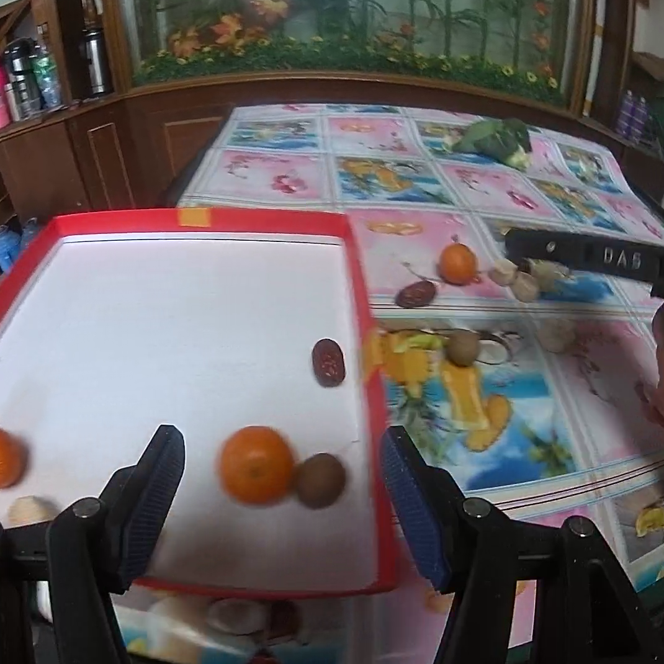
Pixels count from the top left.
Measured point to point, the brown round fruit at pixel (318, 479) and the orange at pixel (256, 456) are 30mm apart.
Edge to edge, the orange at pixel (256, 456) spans 32mm.
